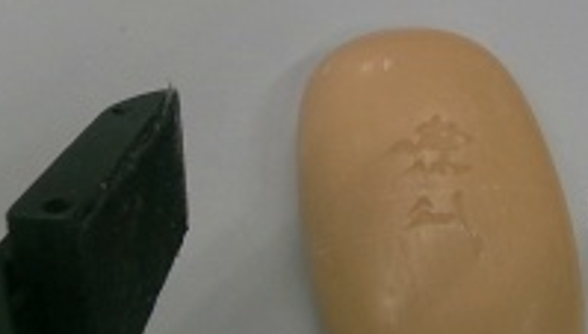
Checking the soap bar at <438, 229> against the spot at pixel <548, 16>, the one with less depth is the soap bar at <438, 229>.
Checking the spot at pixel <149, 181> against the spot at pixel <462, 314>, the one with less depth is the spot at pixel <149, 181>.
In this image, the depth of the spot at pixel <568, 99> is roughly 16.9cm.
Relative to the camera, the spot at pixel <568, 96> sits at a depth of 16.9cm.
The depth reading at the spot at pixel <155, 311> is 14.9cm.
